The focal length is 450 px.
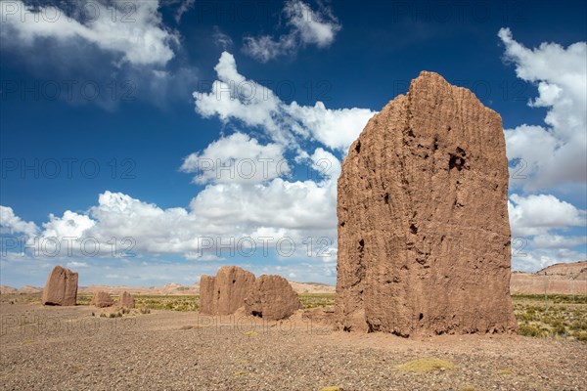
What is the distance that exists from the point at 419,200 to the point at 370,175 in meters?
2.42

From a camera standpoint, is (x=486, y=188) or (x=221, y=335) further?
(x=221, y=335)

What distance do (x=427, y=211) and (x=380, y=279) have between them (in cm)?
256

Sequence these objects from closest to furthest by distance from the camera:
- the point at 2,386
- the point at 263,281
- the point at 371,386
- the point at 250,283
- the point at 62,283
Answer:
1. the point at 371,386
2. the point at 2,386
3. the point at 263,281
4. the point at 250,283
5. the point at 62,283

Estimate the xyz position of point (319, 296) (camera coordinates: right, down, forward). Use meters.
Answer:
(4.62, 18.04, 79.81)

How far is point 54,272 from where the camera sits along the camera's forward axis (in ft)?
133

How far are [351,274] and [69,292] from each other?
3514cm

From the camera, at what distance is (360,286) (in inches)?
617

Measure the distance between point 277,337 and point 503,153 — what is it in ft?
33.7

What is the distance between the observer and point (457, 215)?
1384 cm

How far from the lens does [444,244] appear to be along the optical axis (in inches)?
526

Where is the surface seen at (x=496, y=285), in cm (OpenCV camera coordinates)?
(643, 287, 1420)

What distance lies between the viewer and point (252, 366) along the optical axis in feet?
36.4

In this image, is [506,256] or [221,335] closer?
[506,256]

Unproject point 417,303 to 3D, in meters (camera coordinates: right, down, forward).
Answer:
(3.54, 3.09, 12.80)

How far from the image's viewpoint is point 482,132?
14992mm

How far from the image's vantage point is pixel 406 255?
1322 centimetres

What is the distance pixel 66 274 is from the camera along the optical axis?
1630 inches

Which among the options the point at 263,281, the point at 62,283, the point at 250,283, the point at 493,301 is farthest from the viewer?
the point at 62,283

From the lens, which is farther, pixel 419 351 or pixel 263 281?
pixel 263 281

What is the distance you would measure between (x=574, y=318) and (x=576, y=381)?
83.1 feet

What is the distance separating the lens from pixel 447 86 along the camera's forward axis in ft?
47.6

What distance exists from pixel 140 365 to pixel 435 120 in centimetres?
1122
